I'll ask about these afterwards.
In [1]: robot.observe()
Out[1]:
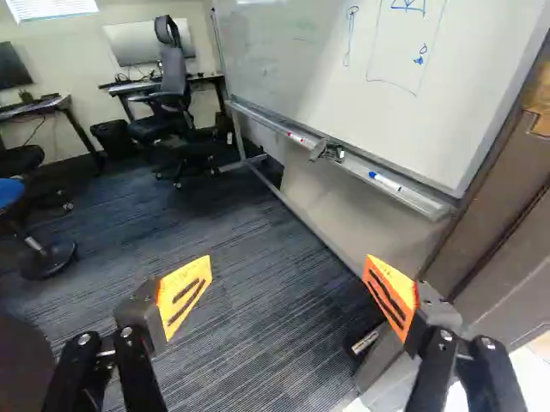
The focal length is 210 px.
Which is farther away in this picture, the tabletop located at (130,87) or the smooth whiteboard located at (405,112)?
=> The tabletop.
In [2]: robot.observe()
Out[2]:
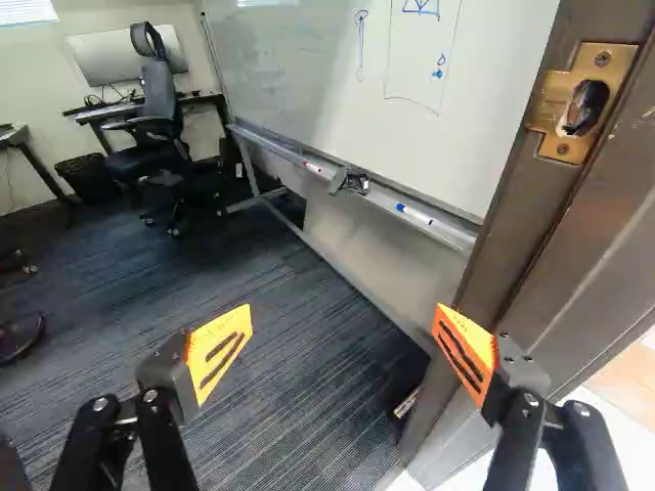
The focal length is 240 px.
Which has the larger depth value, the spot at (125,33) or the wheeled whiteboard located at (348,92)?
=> The spot at (125,33).
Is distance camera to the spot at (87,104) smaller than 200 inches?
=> Yes.
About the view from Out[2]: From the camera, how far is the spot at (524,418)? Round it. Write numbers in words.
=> Four inches.
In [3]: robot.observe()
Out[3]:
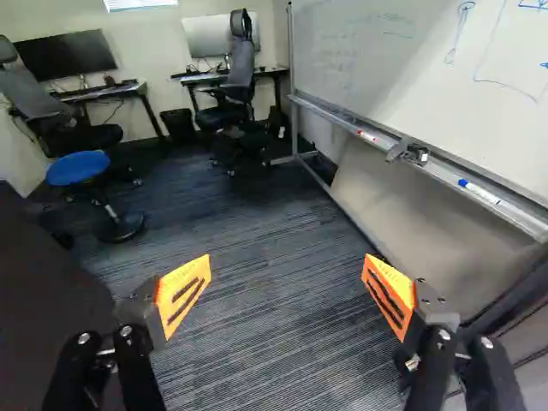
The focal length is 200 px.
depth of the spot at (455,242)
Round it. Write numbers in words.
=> Thirty-three inches.
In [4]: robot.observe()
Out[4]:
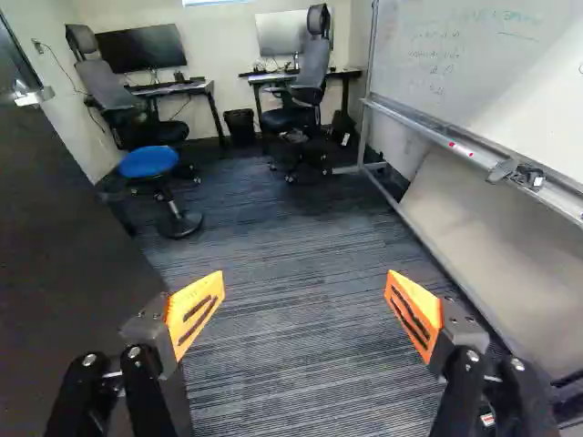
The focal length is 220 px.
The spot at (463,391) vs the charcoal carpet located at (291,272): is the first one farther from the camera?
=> No.
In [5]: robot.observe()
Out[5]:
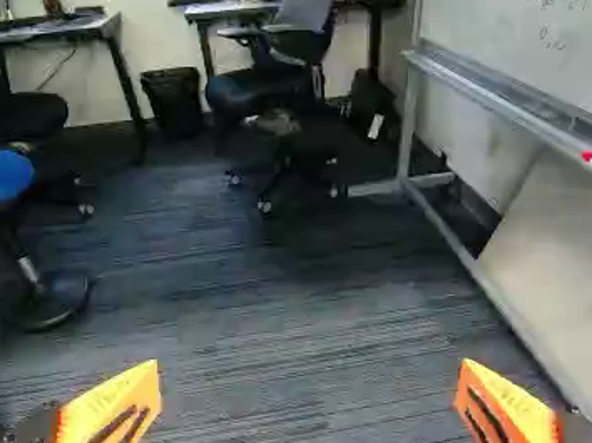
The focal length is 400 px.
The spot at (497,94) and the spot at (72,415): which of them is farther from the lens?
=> The spot at (497,94).
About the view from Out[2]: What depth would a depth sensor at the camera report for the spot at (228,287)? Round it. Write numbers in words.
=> Fifty-six inches.
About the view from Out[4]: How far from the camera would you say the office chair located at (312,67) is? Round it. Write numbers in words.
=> Seventy inches.
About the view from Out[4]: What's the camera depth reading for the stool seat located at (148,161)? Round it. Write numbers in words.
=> Fifty inches.
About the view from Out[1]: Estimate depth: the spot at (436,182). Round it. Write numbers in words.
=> Twenty-two inches.
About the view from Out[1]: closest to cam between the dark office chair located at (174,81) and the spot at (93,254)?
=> The spot at (93,254).
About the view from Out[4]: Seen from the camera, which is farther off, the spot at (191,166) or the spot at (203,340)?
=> The spot at (191,166).
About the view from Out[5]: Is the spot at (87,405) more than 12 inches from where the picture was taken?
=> No.
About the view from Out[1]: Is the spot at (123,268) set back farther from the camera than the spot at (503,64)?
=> Yes.
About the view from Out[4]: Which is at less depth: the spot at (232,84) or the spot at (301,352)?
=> The spot at (301,352).
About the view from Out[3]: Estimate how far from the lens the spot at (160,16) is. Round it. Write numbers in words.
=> Eighty-three inches.
